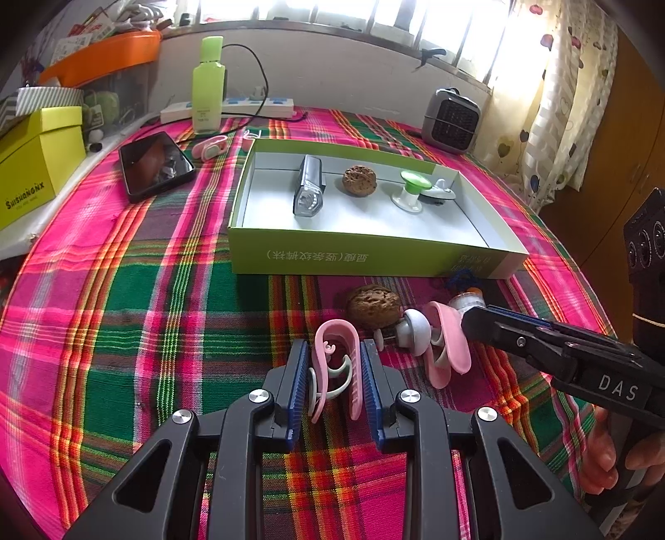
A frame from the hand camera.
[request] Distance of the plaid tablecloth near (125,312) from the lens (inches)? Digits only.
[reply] 4.6
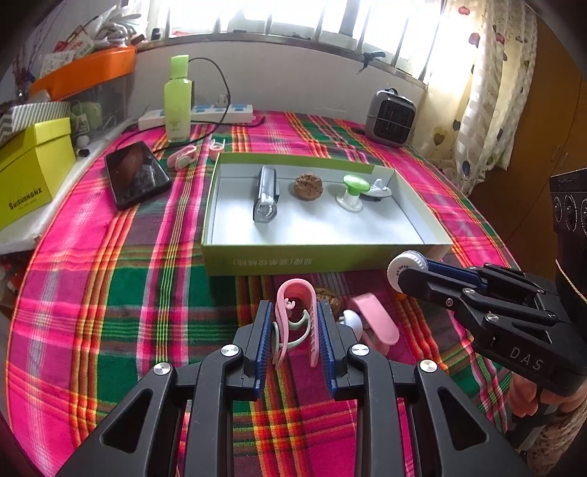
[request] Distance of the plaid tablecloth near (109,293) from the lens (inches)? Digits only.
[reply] 5.4
